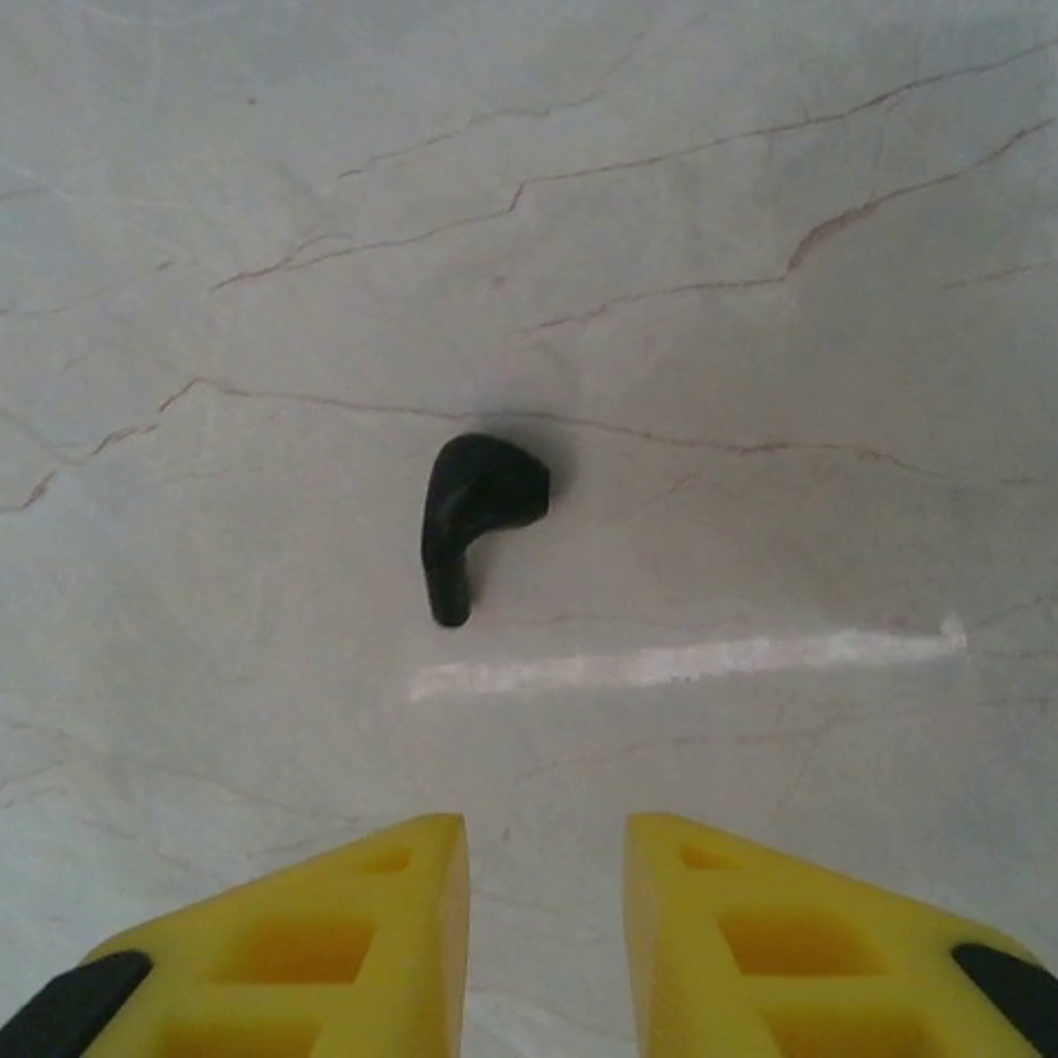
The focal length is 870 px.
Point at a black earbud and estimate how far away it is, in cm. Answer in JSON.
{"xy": [477, 523], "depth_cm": 11.7}
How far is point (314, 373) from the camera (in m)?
0.128
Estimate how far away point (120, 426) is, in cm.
14.5
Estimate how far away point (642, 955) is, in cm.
7.8
